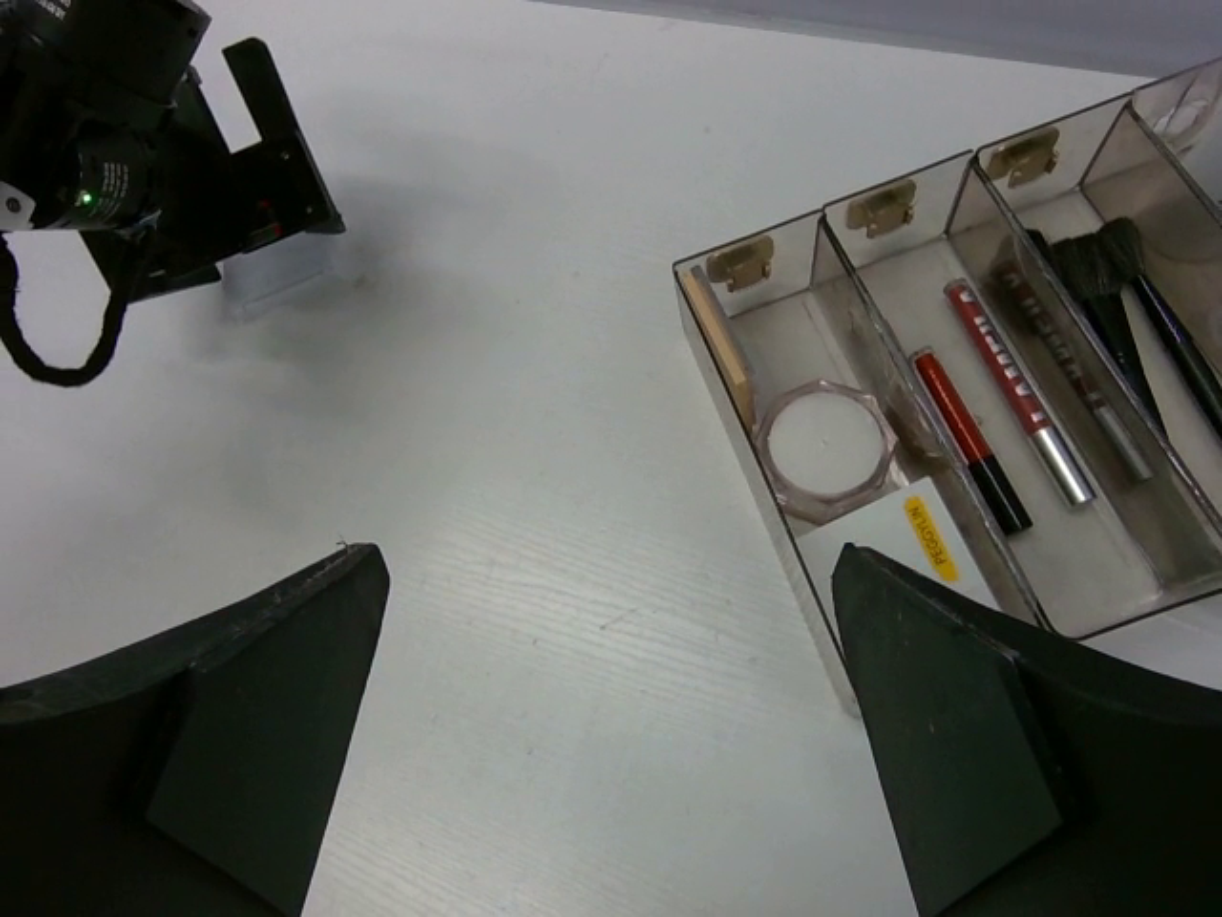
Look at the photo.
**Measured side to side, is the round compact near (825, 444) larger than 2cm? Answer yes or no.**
Yes.

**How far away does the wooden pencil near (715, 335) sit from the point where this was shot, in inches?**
13.8in.

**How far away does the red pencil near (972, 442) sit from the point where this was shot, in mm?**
367mm.

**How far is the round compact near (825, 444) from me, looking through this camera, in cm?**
36.2cm.

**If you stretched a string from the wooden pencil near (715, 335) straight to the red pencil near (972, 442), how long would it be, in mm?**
139mm.

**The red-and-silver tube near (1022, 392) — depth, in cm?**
36.9cm.

